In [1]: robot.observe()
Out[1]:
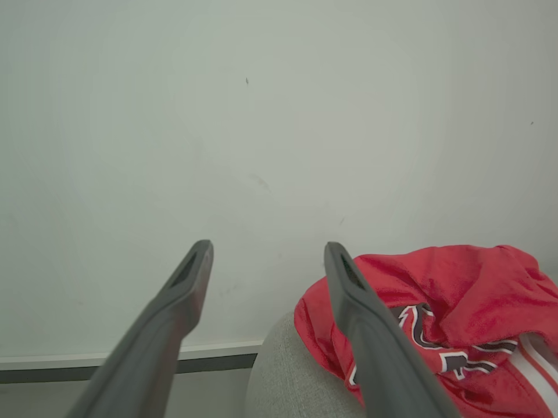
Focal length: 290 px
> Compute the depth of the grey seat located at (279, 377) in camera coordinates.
25.0cm
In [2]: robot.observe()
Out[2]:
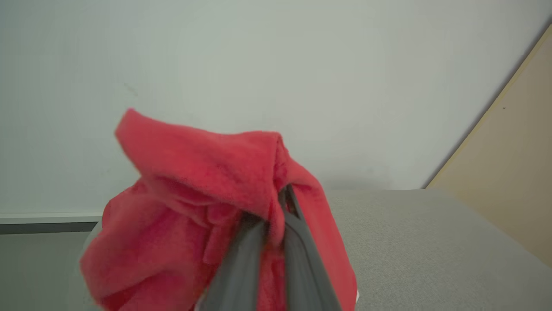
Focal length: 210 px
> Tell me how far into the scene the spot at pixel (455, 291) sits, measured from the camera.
31.3cm
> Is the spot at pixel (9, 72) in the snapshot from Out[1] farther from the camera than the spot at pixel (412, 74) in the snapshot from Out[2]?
no
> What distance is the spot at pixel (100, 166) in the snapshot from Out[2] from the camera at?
48.3cm
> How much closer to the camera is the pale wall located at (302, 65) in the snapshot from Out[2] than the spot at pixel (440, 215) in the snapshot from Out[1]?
7.9cm
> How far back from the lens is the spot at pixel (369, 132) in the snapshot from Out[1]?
50.7cm
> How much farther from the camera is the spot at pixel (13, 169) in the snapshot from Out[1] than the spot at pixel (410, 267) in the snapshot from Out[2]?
9.9cm
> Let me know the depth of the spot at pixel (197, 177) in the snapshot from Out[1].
48.4cm
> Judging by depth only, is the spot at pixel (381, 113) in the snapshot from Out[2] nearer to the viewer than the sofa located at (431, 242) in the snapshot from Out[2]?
no
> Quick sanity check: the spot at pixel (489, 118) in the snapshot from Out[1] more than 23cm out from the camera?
yes
